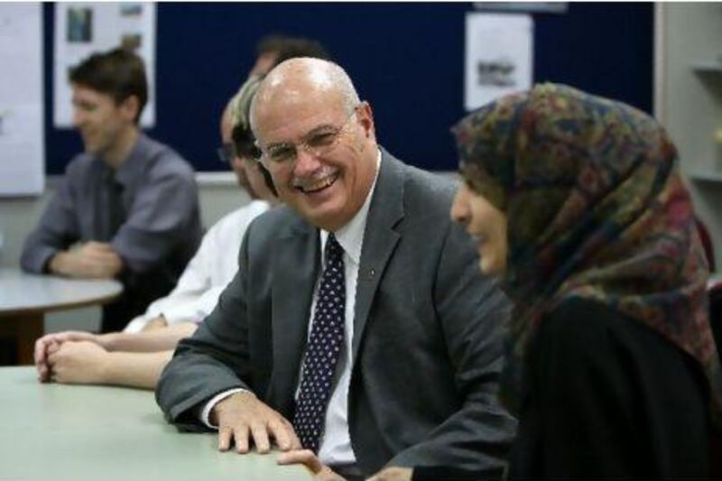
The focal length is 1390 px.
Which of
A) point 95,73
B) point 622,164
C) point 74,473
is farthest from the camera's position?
point 95,73

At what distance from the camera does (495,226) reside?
1.72 m

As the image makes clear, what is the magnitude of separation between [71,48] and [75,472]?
11.4ft

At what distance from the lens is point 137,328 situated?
3.47 metres

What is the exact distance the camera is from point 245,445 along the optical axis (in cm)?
223

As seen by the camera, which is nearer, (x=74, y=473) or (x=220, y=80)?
(x=74, y=473)

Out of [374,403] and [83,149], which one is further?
[83,149]

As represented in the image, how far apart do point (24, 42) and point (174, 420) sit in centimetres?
322

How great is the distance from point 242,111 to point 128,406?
698 millimetres

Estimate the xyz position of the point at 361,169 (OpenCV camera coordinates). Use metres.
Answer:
(0.00, -0.12, 2.38)

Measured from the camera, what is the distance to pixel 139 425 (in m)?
2.43

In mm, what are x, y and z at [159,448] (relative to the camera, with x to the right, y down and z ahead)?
(-328, 339, 2264)

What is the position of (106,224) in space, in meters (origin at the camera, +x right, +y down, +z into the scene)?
(-0.92, -0.06, 5.03)

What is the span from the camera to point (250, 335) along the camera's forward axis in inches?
100.0

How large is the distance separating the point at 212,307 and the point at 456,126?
1629 millimetres

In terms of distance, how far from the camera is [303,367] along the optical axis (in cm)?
243

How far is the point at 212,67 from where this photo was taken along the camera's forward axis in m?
5.43

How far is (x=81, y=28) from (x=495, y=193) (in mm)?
3931

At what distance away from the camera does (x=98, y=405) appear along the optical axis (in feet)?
8.45

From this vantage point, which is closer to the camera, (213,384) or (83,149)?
(213,384)

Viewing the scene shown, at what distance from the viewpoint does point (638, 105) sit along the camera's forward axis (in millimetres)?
5836

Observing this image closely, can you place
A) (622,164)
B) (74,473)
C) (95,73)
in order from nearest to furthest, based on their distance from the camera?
(622,164) → (74,473) → (95,73)

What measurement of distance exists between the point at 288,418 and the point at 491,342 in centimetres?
45
